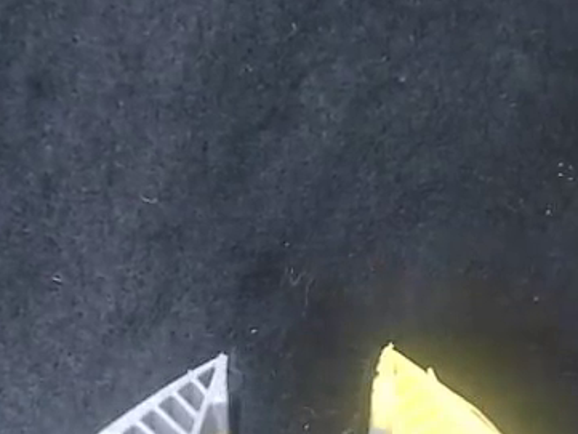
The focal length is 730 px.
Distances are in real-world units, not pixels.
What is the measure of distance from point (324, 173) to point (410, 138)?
0.062 ft

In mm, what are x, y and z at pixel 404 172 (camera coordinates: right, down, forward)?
(24, -9, 149)

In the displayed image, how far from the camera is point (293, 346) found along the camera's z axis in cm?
14.9

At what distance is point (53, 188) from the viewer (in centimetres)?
15.1

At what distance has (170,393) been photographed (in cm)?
11.8

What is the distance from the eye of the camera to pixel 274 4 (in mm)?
150

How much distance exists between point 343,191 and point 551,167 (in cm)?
4.3

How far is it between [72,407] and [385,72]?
0.309ft

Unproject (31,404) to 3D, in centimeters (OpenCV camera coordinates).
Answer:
(-5.4, 3.9, 15.1)

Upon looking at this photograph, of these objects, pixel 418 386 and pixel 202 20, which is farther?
pixel 202 20

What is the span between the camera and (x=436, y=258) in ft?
0.489

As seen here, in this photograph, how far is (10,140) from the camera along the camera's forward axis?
0.151m

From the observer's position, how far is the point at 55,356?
0.495 feet

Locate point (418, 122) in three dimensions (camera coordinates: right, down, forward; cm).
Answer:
(2.6, -1.9, 14.9)

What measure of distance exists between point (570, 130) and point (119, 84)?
92 millimetres

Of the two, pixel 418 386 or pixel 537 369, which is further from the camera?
pixel 537 369

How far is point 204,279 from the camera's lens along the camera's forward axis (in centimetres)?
15.0

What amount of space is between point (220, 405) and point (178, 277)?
39mm

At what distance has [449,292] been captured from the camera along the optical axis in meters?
0.149

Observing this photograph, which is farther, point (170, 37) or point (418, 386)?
point (170, 37)

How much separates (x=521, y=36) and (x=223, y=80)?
6.1cm
